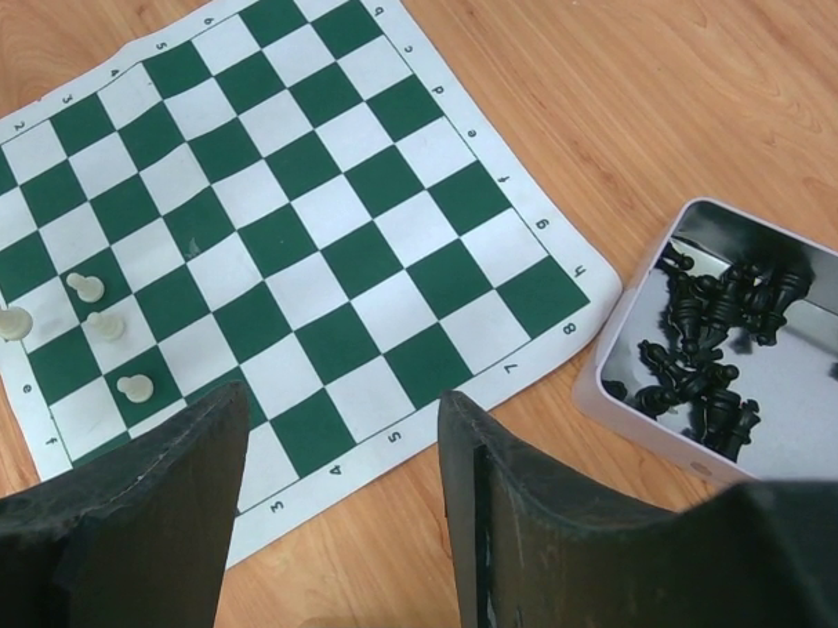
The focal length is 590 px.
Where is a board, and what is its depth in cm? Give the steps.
Pixel: (269, 173)
Endpoints: (11, 404), (484, 118)
Span in pixels = sqrt((484 - 11)^2 + (404 - 118)^2) = 553 px
Physical span ≈ 33.4 cm
Distance = focal length * physical span / span in pixels = 590 * 33.4 / 553 = 35.6 cm
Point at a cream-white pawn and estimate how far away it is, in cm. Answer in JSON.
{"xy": [87, 286], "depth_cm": 35.3}
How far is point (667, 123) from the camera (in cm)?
35.4
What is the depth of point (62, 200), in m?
0.382
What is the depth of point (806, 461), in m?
0.299
